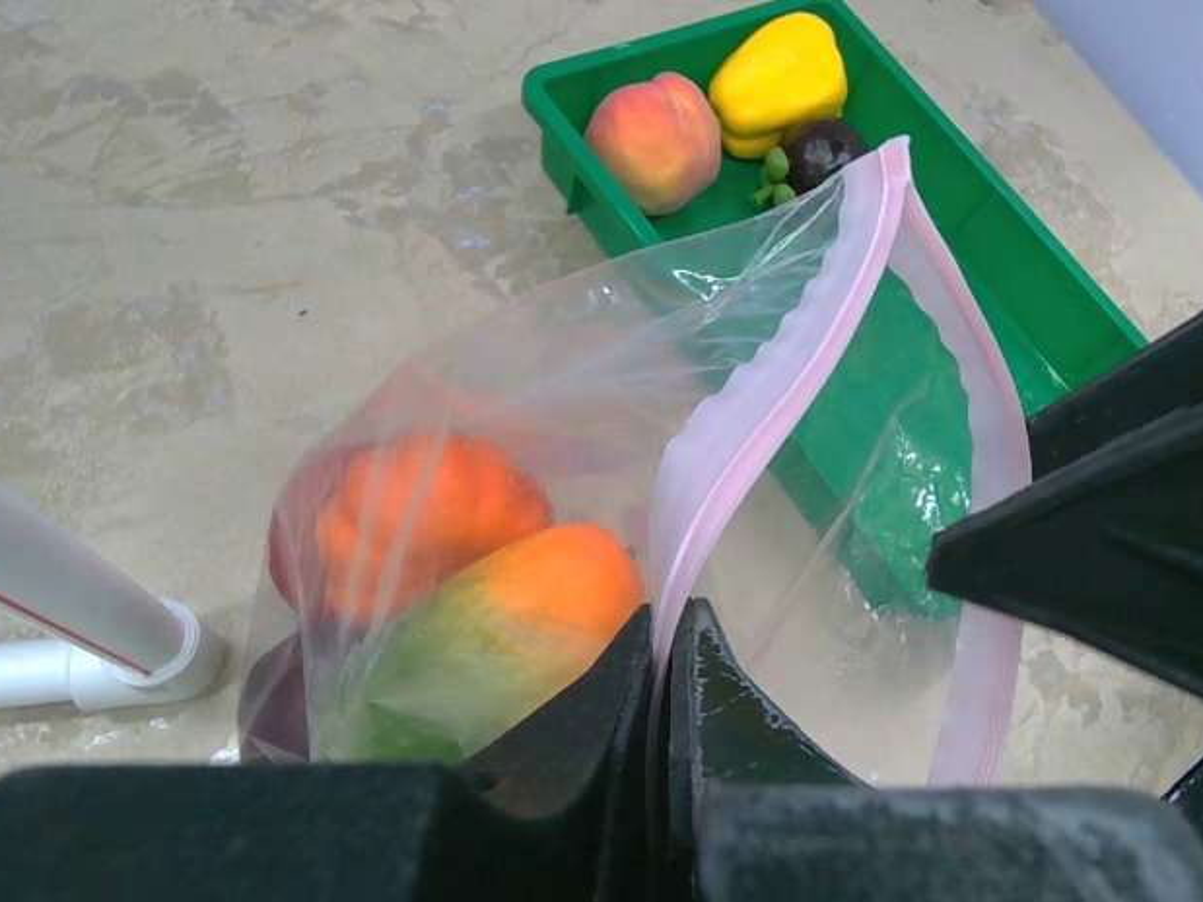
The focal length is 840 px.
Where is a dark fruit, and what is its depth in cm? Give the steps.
Pixel: (824, 148)
Endpoints: (789, 170), (850, 128)
Apparent size = √((850 - 789)² + (170 - 128)²) = 74 px
Physical size ≈ 4.6 cm
Distance from the camera = focal length · physical size / apparent size = 840 · 4.6 / 74 = 52.2 cm
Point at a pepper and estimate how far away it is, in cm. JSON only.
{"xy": [778, 80], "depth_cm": 51.6}
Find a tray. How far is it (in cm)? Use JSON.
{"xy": [1031, 273], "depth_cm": 53.3}
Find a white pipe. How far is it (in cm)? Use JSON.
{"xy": [20, 562], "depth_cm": 20.6}
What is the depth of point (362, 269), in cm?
45.2
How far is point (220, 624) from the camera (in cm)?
36.2
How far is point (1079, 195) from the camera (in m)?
0.64
